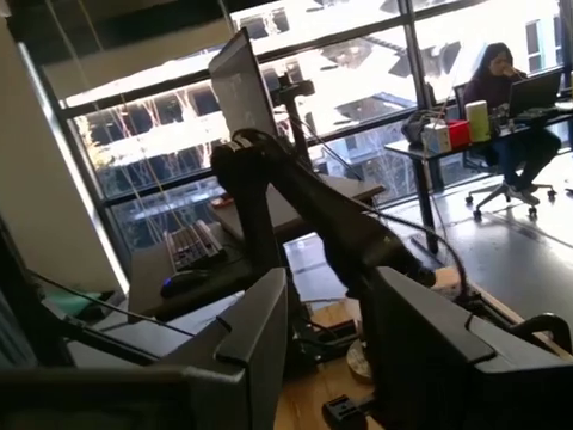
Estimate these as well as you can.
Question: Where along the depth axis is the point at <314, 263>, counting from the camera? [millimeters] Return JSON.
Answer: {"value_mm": 3056}

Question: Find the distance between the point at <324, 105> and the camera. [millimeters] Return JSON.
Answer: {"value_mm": 3532}

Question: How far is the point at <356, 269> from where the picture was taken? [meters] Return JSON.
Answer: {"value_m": 0.396}

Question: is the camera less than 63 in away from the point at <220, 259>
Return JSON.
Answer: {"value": true}

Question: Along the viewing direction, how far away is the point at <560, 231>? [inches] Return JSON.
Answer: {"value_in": 99.0}

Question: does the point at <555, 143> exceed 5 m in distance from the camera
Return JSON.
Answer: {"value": false}

